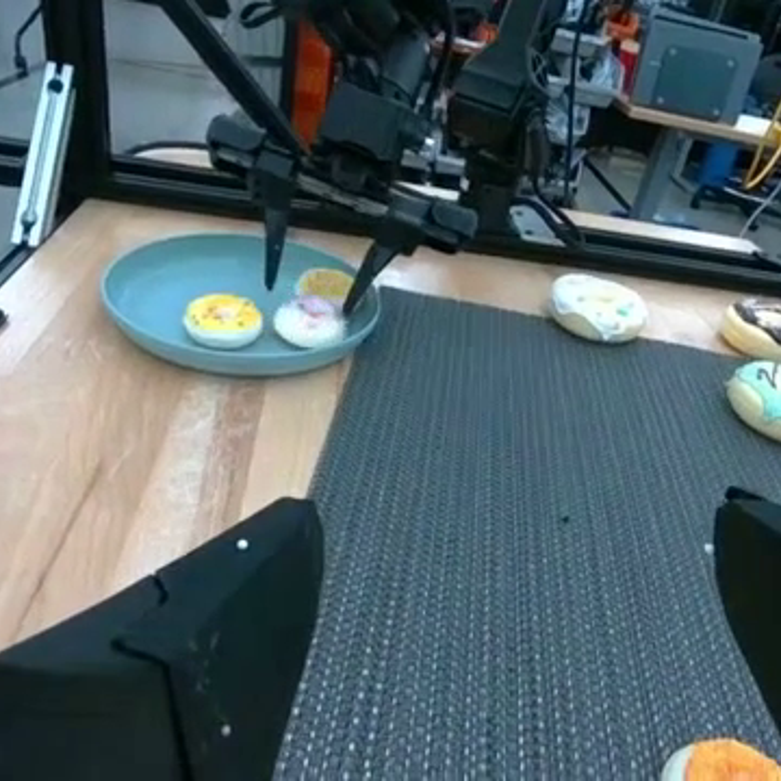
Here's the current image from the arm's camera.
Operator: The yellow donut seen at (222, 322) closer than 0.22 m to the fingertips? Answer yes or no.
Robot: No
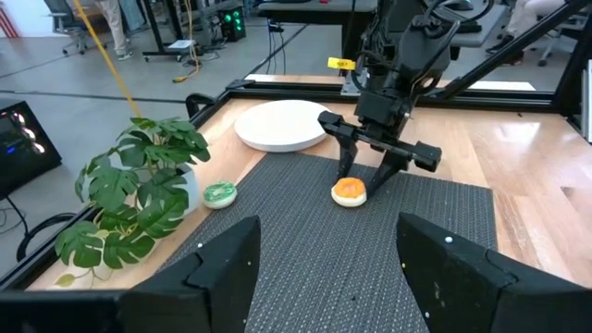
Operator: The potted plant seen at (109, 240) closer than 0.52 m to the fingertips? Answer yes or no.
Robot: Yes
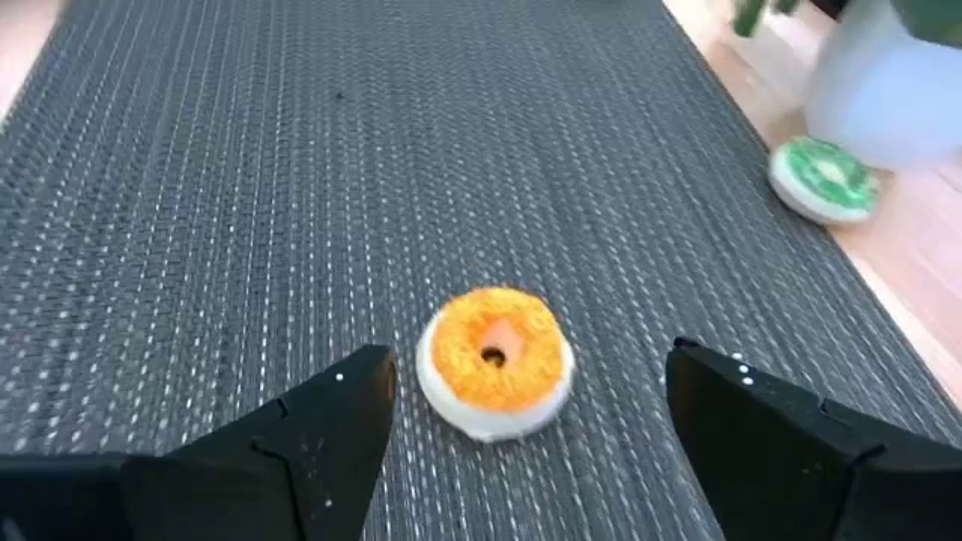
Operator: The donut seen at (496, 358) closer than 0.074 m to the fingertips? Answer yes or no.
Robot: Yes
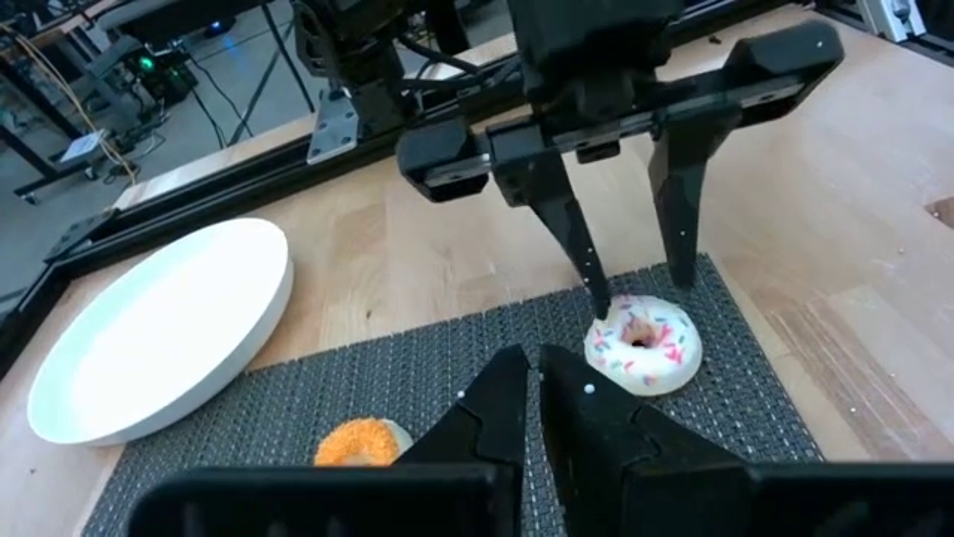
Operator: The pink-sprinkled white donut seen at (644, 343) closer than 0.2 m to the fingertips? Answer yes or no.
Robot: Yes
